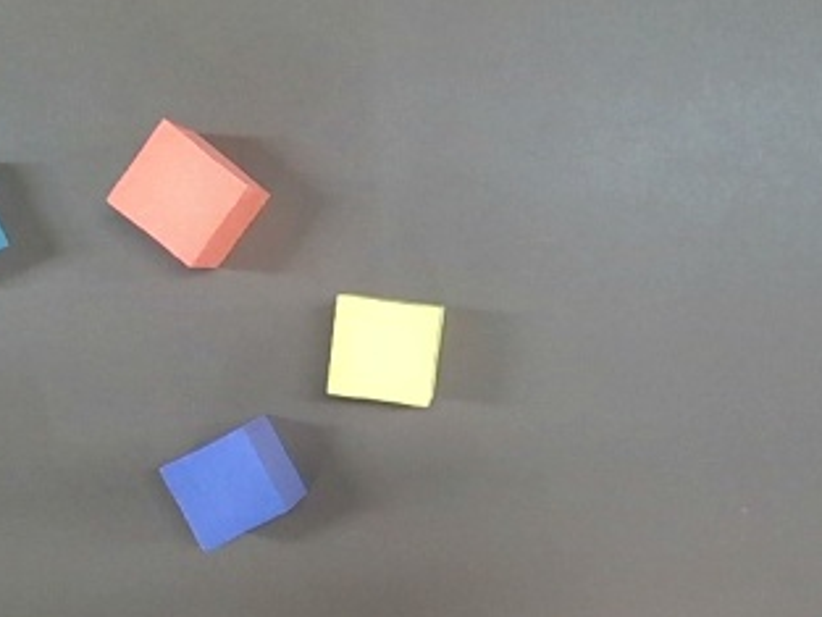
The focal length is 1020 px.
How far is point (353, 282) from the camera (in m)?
0.661
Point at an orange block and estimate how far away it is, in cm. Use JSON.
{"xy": [185, 192], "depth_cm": 59.4}
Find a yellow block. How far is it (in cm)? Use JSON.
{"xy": [387, 350], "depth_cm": 60.7}
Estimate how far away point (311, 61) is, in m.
0.636
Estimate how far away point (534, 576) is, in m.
0.695
